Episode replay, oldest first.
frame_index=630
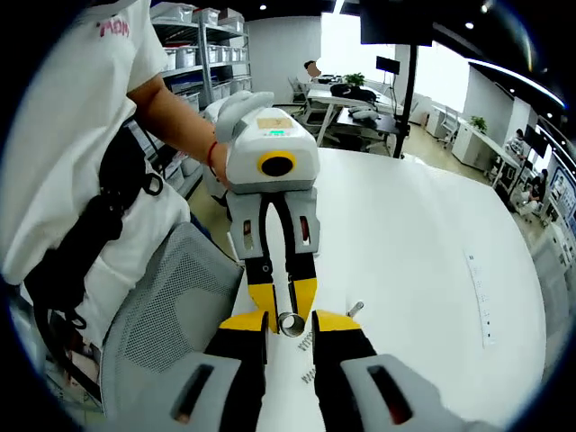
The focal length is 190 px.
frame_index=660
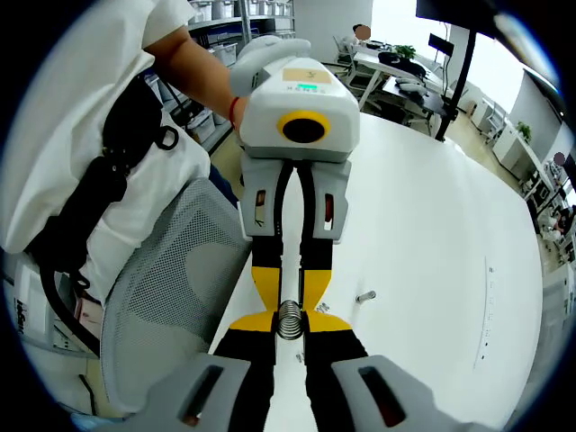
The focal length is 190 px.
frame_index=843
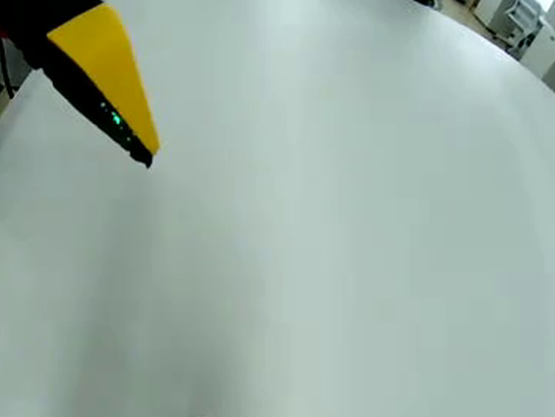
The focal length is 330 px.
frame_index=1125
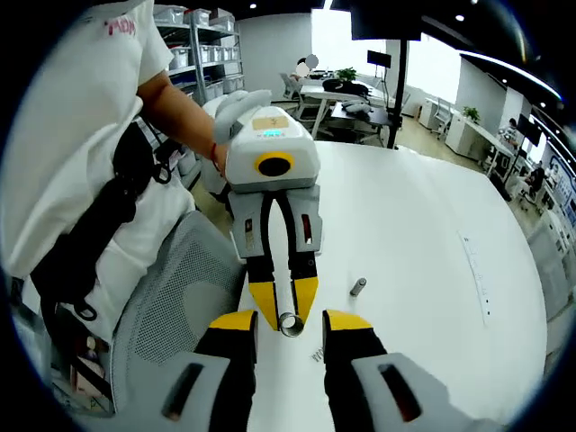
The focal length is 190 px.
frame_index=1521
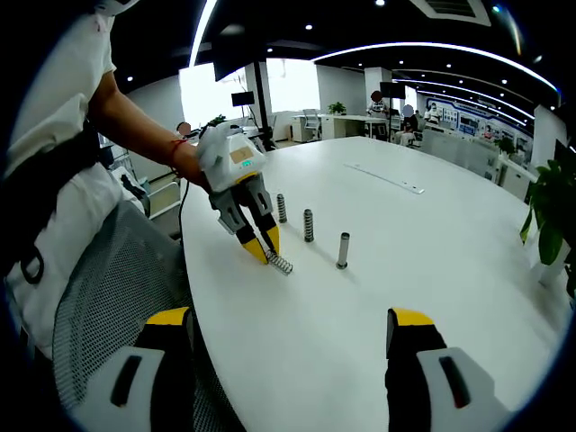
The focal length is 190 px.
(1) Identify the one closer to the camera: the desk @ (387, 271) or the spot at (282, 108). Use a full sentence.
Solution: Of the spot at (282, 108) and the desk @ (387, 271), the one nearer the lens is the desk @ (387, 271).
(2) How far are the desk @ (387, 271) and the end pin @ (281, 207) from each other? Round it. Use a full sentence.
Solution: The vector from the desk @ (387, 271) to the end pin @ (281, 207) has a length of 22 cm.
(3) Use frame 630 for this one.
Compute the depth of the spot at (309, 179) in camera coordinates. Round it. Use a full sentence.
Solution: The image puts the spot at (309, 179) at a depth of 16 cm.
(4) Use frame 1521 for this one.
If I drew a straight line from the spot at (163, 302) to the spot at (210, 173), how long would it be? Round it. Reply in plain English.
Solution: Straight-line distance, the spot at (163, 302) to the spot at (210, 173): 21 cm.
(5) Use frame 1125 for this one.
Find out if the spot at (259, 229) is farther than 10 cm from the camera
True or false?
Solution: True.
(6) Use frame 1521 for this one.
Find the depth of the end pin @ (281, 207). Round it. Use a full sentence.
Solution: The distance between the camera and the end pin @ (281, 207) comes out to 36 cm.
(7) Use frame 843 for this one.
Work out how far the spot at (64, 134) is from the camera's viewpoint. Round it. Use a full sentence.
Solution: The image puts the spot at (64, 134) at a depth of 19 cm.
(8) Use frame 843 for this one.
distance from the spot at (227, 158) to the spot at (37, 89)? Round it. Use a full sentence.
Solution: distance from the spot at (227, 158) to the spot at (37, 89) is roughly 18 cm
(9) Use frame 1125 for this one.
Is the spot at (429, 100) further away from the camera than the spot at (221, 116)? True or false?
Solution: True.
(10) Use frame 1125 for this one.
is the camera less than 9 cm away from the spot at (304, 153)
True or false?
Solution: False.
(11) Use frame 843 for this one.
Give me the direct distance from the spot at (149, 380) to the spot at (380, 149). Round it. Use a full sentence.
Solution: The Euclidean distance from the spot at (149, 380) to the spot at (380, 149) measures 21 cm.
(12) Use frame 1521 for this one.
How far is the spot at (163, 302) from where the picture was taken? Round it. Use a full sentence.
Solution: Looking through the camera, the spot at (163, 302) is about 22 cm away.
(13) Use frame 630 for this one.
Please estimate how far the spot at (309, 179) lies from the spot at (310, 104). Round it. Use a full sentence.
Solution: The actual distance between the spot at (309, 179) and the spot at (310, 104) is close to 221 cm.
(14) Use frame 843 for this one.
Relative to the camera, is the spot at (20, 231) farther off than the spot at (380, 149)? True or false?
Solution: False.
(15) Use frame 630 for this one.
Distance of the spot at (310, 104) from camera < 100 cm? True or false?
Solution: False.
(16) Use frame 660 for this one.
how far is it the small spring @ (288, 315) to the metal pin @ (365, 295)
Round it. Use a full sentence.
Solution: The estimated distance from the metal pin @ (365, 295) to the small spring @ (288, 315) is 19 cm.
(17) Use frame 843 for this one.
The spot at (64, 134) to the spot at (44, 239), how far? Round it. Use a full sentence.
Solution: The actual distance between the spot at (64, 134) and the spot at (44, 239) is close to 8 cm.
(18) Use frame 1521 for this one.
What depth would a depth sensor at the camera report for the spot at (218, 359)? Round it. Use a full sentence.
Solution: Looking through the camera, the spot at (218, 359) is about 16 cm away.
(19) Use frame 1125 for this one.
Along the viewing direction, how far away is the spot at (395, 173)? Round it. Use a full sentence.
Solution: Relative to the camera, the spot at (395, 173) sits at a depth of 57 cm.
